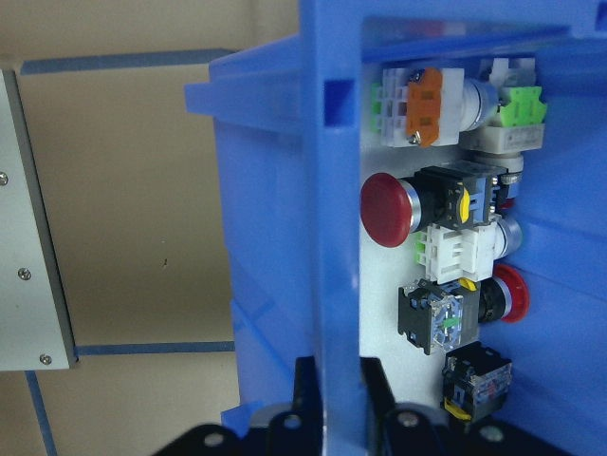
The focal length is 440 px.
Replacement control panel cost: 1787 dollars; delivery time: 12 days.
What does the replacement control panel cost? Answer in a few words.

1787 dollars

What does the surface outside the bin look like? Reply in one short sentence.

It is a flat brown surface with dark blue lines across it.

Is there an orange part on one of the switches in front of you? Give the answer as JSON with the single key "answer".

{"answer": "yes"}

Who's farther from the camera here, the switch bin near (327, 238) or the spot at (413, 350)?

The spot at (413, 350).

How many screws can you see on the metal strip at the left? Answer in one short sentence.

There are three screws on the metal strip.

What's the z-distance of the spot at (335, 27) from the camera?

101 millimetres.

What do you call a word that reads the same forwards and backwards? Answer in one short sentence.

A word that reads the same both ways is called a palindrome.

